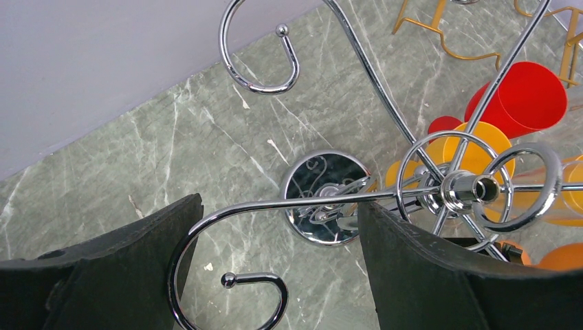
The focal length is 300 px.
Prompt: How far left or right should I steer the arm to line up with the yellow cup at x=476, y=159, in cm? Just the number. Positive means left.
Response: -23.3

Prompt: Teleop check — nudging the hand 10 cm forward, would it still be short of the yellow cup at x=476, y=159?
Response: Yes

